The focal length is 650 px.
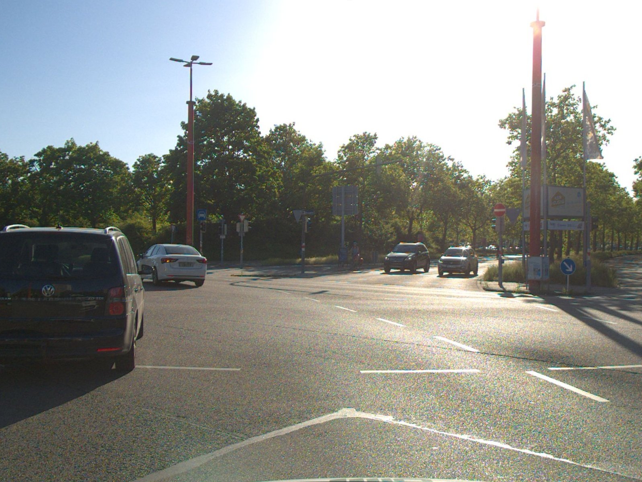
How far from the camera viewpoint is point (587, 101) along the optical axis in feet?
112

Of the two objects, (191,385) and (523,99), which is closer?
(191,385)

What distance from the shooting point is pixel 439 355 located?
8232mm

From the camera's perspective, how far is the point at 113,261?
21.9 ft

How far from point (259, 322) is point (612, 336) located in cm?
596

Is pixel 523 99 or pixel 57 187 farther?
pixel 57 187

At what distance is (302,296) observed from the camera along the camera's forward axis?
18.3 m

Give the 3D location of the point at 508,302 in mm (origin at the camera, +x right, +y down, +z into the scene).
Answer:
(5025, 1569, 17124)

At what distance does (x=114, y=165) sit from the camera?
225 ft

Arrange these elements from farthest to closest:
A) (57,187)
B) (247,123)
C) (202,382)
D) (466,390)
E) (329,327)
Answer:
1. (57,187)
2. (247,123)
3. (329,327)
4. (202,382)
5. (466,390)

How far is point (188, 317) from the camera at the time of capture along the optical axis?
487 inches

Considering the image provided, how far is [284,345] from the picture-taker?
9.17 metres

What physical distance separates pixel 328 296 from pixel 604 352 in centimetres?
1037

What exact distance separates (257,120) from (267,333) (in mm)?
48169

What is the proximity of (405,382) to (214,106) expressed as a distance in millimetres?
52019

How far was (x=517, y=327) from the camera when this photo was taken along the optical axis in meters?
11.5

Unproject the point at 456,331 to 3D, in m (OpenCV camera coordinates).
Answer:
(2.25, 1.44, 10.68)

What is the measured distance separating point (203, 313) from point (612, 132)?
106 ft

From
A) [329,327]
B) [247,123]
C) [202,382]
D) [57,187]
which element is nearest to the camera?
[202,382]

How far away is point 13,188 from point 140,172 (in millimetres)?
20792

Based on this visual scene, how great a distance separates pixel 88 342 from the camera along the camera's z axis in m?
6.49

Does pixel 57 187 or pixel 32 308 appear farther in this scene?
pixel 57 187

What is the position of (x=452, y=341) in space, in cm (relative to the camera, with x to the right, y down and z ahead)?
(198, 143, 966)
